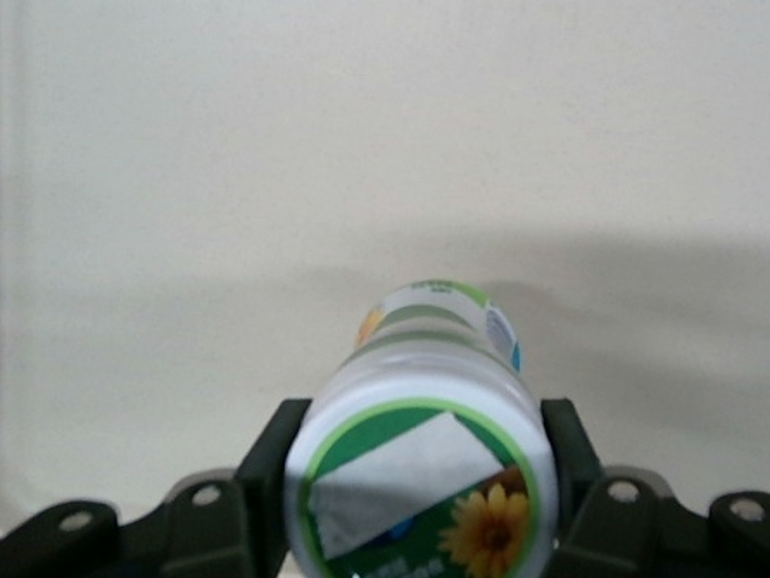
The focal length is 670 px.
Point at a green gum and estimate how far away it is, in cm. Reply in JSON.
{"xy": [425, 471], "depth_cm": 12.4}
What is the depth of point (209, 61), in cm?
25.3
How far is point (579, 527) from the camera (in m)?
0.095
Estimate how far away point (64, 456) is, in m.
0.275
